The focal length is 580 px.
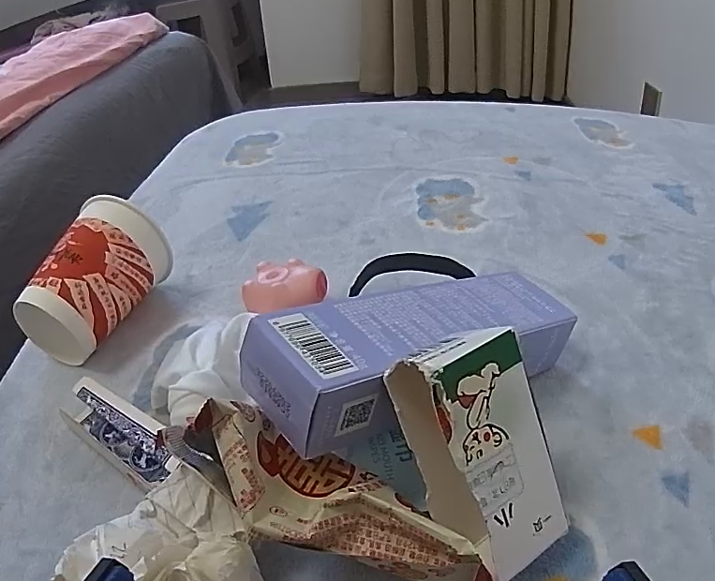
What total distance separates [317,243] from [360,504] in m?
0.233

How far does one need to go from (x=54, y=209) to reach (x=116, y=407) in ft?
1.750

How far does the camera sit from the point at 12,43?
216.2cm

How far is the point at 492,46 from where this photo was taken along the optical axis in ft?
5.989

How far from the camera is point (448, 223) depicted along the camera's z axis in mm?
393

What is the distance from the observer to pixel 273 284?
302 mm

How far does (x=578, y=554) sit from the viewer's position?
19.1 centimetres

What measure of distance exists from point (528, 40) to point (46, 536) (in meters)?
1.972

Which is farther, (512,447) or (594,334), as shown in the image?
(594,334)

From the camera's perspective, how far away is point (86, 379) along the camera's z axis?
0.872 ft

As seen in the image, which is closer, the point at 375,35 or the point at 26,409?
the point at 26,409

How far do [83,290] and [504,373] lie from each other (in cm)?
22.2

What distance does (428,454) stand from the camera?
0.176 m

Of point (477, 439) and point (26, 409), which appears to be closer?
point (477, 439)

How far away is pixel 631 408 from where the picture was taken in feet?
0.815

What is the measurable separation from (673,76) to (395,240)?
106.1 centimetres

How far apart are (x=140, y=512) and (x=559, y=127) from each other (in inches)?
20.57

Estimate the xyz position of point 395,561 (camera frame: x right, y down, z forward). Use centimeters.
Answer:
(1.2, 8.7, 17.0)

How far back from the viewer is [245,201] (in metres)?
0.446

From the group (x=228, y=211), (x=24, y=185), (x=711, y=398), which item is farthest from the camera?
(x=24, y=185)

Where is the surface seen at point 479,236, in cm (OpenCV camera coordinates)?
(8.0, -3.7, 37.8)

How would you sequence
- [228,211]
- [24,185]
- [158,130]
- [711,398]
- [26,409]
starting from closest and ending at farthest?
[711,398] < [26,409] < [228,211] < [24,185] < [158,130]

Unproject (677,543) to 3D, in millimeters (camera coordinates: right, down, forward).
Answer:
(130, 95, 188)
